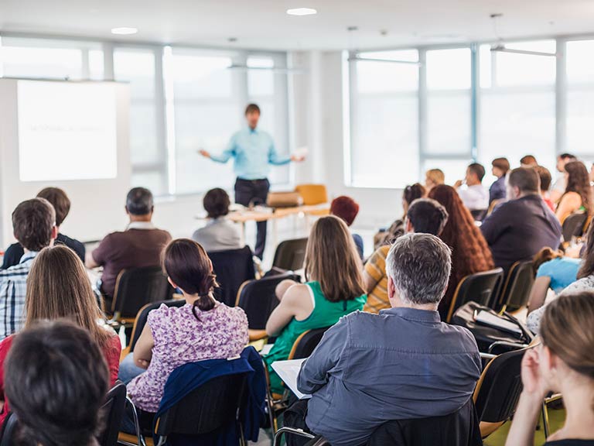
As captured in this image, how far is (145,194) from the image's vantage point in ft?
17.1

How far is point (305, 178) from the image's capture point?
12883 millimetres

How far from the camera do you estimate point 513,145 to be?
11461mm

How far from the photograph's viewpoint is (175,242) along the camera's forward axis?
3195mm

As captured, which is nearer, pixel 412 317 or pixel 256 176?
pixel 412 317

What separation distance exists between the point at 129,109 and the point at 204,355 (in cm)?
740

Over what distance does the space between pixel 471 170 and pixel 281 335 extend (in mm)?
5033

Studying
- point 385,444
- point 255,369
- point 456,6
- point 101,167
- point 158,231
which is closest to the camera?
point 385,444

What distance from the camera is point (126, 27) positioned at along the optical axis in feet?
28.8

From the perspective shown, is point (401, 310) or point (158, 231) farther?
point (158, 231)

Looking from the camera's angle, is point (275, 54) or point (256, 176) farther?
point (275, 54)

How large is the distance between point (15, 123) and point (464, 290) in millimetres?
6091

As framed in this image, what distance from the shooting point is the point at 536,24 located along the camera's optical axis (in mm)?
9398

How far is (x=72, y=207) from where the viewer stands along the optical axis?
29.9ft

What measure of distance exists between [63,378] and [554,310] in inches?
40.6

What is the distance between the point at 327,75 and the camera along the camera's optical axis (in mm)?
12844

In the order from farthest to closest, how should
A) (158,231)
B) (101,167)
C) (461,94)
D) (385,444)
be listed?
(461,94) > (101,167) > (158,231) > (385,444)

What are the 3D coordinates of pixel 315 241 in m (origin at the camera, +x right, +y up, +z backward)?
(0.08, -0.09, -3.57)

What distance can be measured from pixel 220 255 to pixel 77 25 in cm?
473

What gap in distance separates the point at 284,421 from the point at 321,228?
3.32 ft

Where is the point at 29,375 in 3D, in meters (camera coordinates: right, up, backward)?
(-0.49, -0.28, -1.42)

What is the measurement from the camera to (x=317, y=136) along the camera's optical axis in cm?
1289

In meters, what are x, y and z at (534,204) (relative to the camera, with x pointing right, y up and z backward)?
(1.69, 0.13, -5.46)
